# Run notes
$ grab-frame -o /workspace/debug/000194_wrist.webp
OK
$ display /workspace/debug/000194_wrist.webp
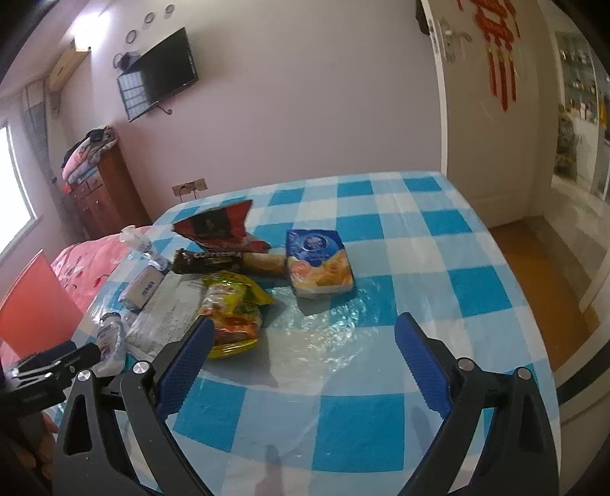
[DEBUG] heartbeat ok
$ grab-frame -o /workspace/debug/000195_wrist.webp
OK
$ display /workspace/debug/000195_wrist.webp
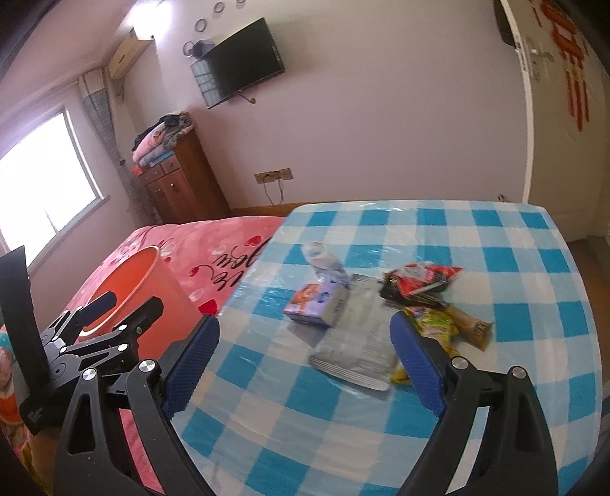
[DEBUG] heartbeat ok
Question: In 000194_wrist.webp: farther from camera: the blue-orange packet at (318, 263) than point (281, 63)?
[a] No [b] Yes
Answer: a

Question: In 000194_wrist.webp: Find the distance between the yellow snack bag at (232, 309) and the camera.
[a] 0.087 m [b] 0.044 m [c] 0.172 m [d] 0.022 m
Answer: c

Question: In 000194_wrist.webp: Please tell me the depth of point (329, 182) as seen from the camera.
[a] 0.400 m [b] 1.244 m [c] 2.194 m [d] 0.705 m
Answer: a

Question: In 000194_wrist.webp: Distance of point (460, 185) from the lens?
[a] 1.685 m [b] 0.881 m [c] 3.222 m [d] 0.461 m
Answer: b

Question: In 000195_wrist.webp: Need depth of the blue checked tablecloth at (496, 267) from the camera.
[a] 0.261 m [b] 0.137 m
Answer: a

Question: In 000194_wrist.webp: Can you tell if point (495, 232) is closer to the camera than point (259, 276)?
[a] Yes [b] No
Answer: b

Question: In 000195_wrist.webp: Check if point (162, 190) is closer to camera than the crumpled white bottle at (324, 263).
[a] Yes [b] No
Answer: b

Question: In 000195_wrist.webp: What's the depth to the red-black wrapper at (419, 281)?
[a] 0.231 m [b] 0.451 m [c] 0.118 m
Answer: a

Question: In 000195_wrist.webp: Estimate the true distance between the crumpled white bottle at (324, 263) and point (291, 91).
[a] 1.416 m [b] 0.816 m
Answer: a

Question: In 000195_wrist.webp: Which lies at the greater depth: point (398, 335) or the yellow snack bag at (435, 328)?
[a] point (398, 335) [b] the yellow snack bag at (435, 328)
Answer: b

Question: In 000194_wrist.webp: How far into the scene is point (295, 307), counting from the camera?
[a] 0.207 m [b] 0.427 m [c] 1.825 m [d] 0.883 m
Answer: a

